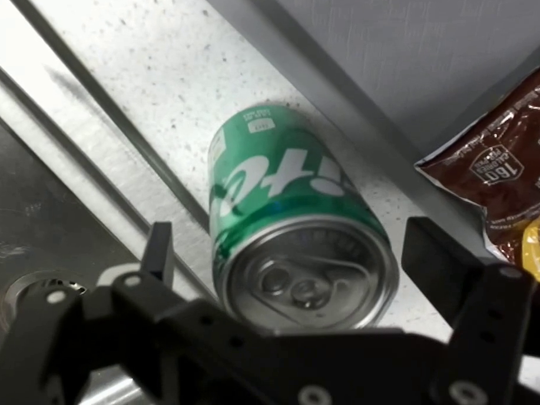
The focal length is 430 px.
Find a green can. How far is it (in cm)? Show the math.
Position in the image: (307, 274)
Edge pixels: (210, 224), (371, 213)
Size in the image = √((371 - 210)² + (224 - 213)²) = 161 px
Physical size ≈ 5.3 cm
Distance = focal length × physical size / size in the image = 430 × 5.3 / 161 = 14.2 cm
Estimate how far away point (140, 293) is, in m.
0.106
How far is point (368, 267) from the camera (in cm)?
12.9
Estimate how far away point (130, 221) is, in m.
0.236
